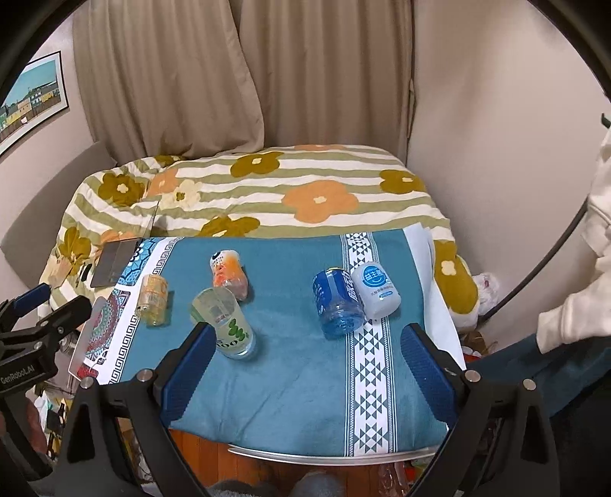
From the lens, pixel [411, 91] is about 987 mm away.
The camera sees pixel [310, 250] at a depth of 472 mm.
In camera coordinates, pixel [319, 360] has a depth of 323 mm.
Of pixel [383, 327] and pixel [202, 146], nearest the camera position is pixel [383, 327].
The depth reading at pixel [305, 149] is 1205 mm.
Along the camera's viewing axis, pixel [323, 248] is 475 mm out.
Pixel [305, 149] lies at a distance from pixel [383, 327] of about 1126 mm.
